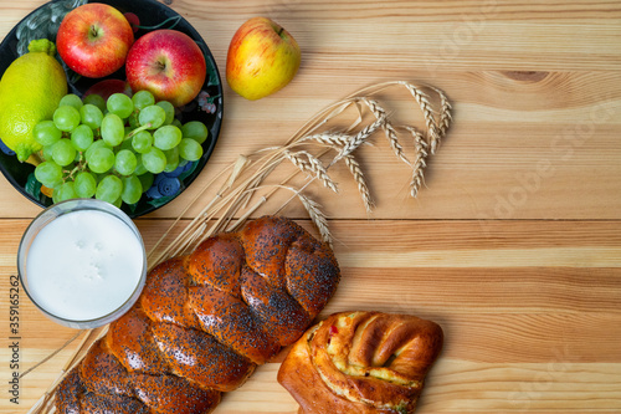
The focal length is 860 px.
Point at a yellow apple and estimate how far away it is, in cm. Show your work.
Pixel: (261, 59)
Edge pixels: (245, 97), (276, 23)
Apparent span = sqrt((276 - 245)**2 + (97 - 23)**2) = 80 px
Physical span ~ 7.1 cm
Distance = focal length * physical span / apparent span = 860 * 7.1 / 80 = 76.3 cm
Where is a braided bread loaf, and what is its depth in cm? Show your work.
Pixel: (205, 323)
Edge pixels: (66, 413), (327, 246)
Apparent span = sqrt((327 - 66)**2 + (413 - 246)**2) = 310 px
Physical span ~ 26.5 cm
Distance = focal length * physical span / apparent span = 860 * 26.5 / 310 = 73.5 cm
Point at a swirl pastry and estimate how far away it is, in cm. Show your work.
Pixel: (362, 363)
Edge pixels: (278, 381), (441, 347)
Apparent span = sqrt((441 - 278)**2 + (381 - 347)**2) = 167 px
Physical span ~ 14.6 cm
Distance = focal length * physical span / apparent span = 860 * 14.6 / 167 = 75.2 cm
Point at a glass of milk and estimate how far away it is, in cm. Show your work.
Pixel: (82, 262)
Edge pixels: (46, 209), (119, 316)
Apparent span = sqrt((119 - 46)**2 + (316 - 209)**2) = 130 px
Physical span ~ 10.4 cm
Distance = focal length * physical span / apparent span = 860 * 10.4 / 130 = 68.8 cm
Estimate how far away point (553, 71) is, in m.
0.841
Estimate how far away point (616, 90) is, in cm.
84.6
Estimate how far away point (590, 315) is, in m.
0.831
